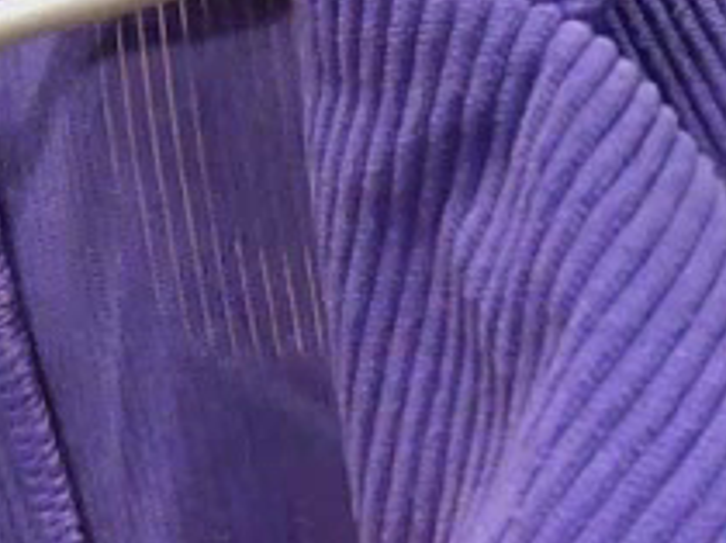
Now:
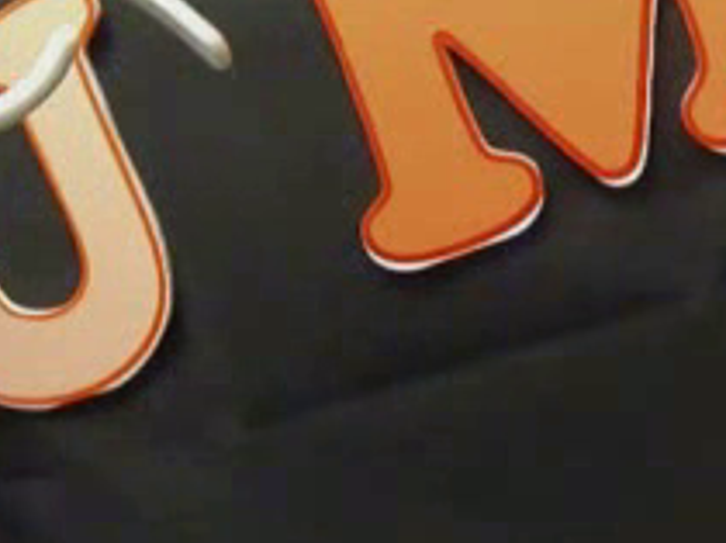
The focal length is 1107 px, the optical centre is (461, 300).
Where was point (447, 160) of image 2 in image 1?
out of view
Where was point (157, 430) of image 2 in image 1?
hidden
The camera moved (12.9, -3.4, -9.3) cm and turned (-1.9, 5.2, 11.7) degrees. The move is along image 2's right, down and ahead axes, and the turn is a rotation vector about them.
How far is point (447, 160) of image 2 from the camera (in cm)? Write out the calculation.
Same point in image 1: out of view, so can't triangulate
Depth ≈ 67.7 cm
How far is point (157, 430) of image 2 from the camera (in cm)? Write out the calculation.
Same point in image 1: hidden, so can't triangulate
Depth ≈ 78.3 cm
